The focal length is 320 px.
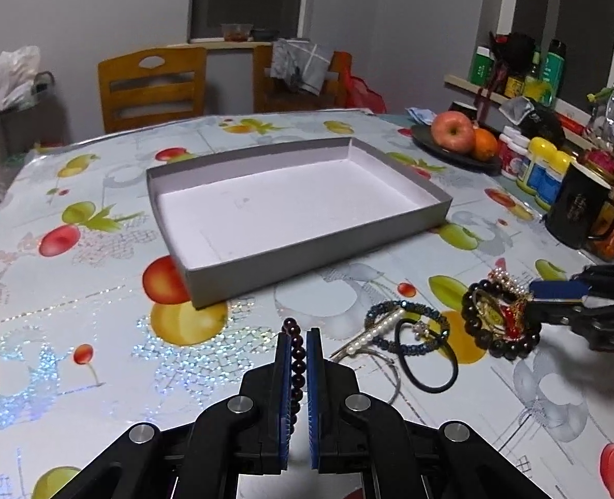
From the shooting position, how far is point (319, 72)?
1165 millimetres

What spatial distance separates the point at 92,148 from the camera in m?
0.455

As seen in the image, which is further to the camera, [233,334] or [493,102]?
[493,102]

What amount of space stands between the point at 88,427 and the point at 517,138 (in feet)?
2.448

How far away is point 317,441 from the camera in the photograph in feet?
0.225

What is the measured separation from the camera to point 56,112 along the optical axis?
0.900 m

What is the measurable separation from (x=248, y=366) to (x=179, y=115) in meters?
1.159

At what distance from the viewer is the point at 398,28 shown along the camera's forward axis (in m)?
1.158

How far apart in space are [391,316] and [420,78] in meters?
1.297

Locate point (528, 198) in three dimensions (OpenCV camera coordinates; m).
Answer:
(0.416, -0.100, 0.490)

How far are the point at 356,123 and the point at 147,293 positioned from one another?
0.584 metres

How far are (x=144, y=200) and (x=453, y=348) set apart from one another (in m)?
0.345

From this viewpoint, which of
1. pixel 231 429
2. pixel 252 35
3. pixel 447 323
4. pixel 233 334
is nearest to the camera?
pixel 231 429

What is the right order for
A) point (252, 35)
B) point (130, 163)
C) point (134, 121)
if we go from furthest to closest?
point (252, 35) → point (134, 121) → point (130, 163)

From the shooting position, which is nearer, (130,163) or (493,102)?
(130,163)

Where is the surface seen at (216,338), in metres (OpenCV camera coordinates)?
(-0.061, 0.060, 0.202)

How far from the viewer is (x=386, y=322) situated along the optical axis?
0.708 ft

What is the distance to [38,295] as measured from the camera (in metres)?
0.202

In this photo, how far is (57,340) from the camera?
174mm

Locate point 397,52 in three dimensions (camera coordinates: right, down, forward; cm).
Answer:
(41.7, -90.8, 121.8)

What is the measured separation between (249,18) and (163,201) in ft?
4.181

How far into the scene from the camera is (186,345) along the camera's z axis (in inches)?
7.67

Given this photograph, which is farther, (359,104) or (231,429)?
(359,104)
